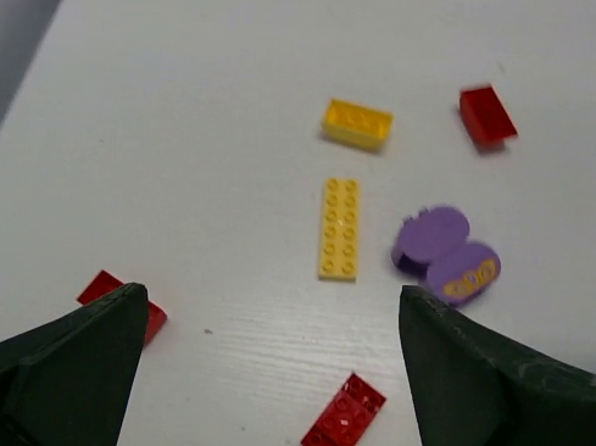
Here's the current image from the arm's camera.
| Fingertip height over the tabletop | 0.239 meters |
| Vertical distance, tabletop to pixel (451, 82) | 0.000 meters |
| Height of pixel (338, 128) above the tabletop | 0.019 meters |
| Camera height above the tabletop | 0.381 meters |
